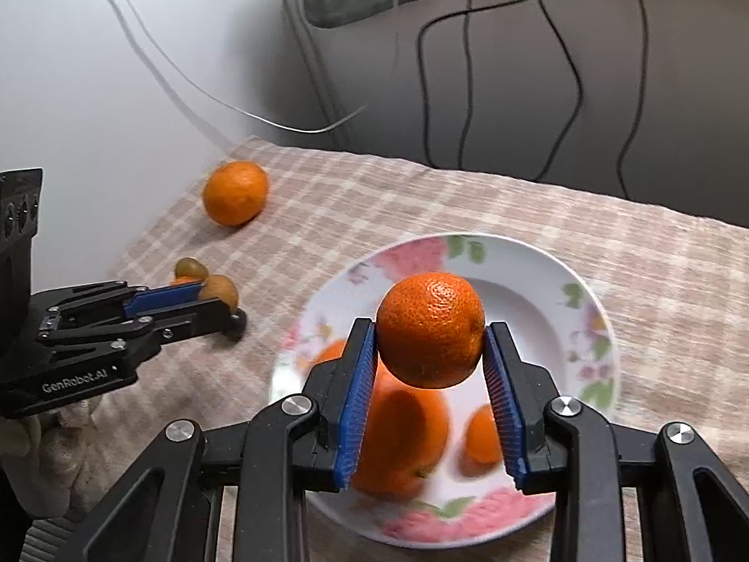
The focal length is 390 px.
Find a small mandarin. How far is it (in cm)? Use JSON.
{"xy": [430, 331], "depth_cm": 10.7}
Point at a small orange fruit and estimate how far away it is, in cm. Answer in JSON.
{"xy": [483, 434], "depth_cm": 15.9}
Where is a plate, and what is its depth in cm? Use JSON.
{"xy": [583, 301], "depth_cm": 18.9}
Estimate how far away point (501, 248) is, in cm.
23.0
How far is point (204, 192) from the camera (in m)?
0.352
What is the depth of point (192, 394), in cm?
22.7
